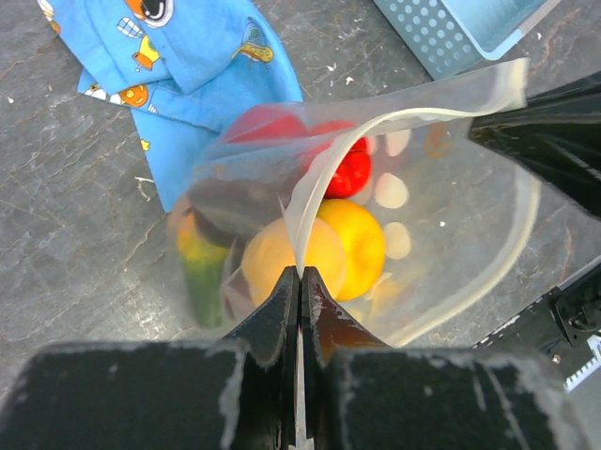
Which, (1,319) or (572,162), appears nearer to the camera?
(572,162)

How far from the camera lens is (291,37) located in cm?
40.3

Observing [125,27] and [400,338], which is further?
[125,27]

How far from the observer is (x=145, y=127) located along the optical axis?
1.148 feet

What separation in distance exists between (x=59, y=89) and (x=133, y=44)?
0.263 feet

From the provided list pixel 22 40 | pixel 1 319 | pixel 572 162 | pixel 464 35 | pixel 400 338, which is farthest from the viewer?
pixel 464 35

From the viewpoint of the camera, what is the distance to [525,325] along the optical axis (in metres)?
0.466

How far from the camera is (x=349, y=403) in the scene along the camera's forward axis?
0.031 metres

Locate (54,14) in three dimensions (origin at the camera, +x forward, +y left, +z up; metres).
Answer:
(0.330, 0.229, 0.191)

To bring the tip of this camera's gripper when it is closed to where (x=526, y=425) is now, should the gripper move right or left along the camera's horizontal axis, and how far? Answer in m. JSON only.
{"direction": "right", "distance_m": 0.020}

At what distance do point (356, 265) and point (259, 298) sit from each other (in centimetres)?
9.9

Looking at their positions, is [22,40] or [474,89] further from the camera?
[22,40]

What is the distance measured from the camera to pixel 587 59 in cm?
54.1

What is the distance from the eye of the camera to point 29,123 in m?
0.323

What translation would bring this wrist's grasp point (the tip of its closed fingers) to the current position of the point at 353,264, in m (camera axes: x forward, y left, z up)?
(0.118, -0.037, -0.010)

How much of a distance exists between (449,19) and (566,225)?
328 millimetres

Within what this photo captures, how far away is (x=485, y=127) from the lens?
189mm

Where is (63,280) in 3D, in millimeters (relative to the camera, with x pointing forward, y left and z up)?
(322, 215, -50)

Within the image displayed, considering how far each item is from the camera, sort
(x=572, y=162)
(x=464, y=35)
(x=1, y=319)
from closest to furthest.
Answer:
(x=572, y=162) < (x=1, y=319) < (x=464, y=35)

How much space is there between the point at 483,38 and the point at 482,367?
56.0 cm

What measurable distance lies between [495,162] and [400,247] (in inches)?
3.42

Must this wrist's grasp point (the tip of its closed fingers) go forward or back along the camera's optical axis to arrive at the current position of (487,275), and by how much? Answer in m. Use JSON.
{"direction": "forward", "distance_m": 0.062}

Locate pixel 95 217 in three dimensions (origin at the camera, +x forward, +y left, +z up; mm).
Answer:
(333, 193, 6)

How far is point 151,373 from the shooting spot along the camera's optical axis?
3.2 centimetres

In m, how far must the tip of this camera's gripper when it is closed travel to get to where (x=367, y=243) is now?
0.129

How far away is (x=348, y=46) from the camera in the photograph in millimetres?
424

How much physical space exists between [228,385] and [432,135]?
0.735 feet
